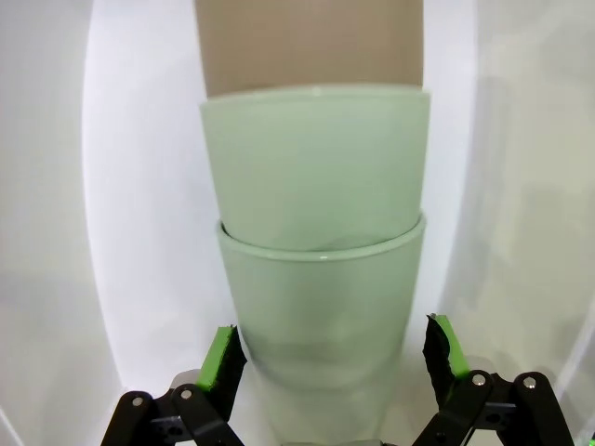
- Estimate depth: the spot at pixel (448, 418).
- Depth: 2.9 in.
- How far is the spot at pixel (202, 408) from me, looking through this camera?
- Somewhere near 3.3 in.
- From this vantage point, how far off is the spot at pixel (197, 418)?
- Approximately 3.1 in.
